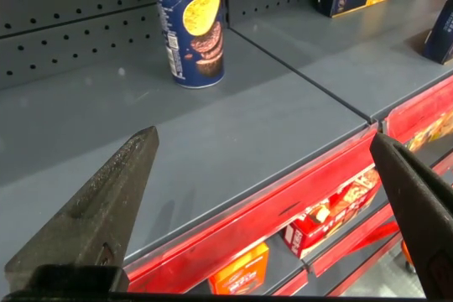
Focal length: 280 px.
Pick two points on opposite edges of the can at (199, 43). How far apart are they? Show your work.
Real span ≈ 5.6 cm
Edge pixels: (165, 44), (222, 43)
Apparent span = √((222 - 165)² + (44 - 43)²) = 57 px
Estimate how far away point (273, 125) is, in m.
0.260
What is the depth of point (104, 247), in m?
0.080
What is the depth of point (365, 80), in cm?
30.6
